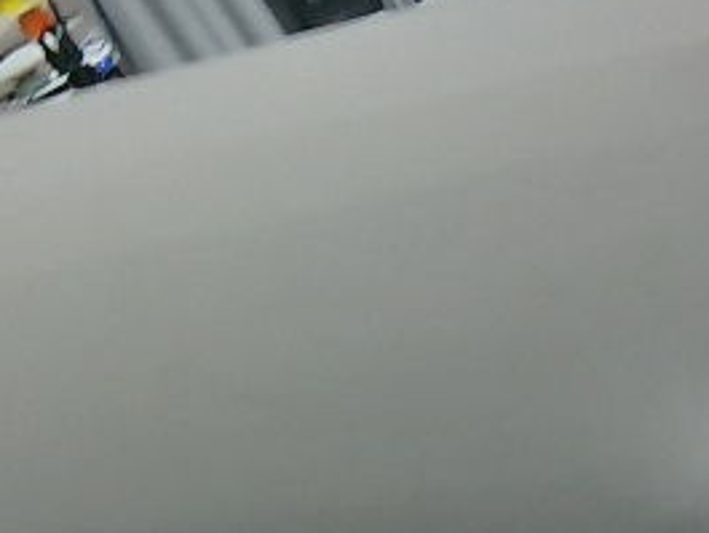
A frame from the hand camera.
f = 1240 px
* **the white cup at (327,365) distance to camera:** 3.9 in
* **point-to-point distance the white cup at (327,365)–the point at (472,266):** 0.6 in
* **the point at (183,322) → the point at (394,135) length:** 0.9 in
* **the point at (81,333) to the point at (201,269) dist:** 0.4 in
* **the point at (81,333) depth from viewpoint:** 4.0 in
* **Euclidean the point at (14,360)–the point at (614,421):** 1.9 in
